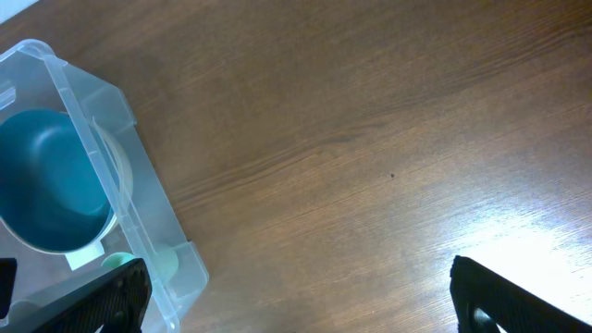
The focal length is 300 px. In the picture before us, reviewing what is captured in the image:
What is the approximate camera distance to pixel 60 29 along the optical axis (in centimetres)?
48.9

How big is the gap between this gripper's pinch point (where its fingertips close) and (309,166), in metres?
0.34

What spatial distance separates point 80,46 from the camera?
48.5cm

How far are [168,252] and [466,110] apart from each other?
452 millimetres

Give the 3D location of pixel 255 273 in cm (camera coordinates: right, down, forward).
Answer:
(-5.6, 16.2, 44.9)

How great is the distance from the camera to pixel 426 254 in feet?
1.35

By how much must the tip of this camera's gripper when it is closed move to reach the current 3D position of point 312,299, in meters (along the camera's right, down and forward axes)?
(0.028, 0.161, 0.343)

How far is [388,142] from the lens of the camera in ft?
1.37

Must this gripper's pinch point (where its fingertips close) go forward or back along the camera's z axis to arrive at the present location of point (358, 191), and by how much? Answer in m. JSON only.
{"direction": "forward", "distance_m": 0.330}

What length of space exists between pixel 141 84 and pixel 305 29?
0.27 meters

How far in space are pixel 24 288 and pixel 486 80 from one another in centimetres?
79.4

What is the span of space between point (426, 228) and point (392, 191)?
0.07 m

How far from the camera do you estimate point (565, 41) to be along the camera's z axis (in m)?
0.38

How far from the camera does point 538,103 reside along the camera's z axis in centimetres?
38.9

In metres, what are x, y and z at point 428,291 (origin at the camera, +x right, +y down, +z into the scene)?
(0.188, 0.175, 0.413)

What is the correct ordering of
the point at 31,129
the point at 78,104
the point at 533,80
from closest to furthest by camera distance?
the point at 78,104, the point at 533,80, the point at 31,129

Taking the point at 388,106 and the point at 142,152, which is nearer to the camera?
the point at 388,106

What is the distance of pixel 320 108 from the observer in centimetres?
43.1

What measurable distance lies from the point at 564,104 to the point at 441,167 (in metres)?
0.17

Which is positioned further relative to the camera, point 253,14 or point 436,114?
point 253,14

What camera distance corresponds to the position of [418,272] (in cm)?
41.5

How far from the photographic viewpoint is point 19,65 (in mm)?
357

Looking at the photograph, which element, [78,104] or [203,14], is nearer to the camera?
[78,104]

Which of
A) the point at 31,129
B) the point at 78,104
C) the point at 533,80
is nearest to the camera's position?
the point at 78,104

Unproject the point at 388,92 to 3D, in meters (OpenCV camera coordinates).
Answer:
(0.132, -0.101, 0.417)

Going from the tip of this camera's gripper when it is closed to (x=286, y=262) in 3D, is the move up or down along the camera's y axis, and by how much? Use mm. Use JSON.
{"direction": "down", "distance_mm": 108}

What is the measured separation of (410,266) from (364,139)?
0.19 meters
